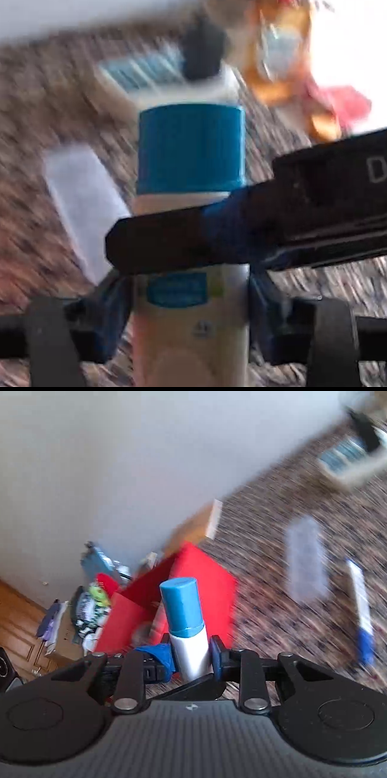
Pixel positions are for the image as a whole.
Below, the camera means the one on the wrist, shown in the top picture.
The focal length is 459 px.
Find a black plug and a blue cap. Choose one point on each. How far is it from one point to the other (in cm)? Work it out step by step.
Black plug: at (203, 50), depth ≈ 51.1 cm
Blue cap: at (191, 150), depth ≈ 13.4 cm
Gap in the image plane ≈ 12.5 cm
Depth gap = 51.1 − 13.4 = 37.7 cm
Distance = √(gap in the image plane² + depth gap²) = √(12.5² + 37.7²) = 39.7 cm
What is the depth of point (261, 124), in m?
0.56
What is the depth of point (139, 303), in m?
0.13
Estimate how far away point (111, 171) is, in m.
0.45
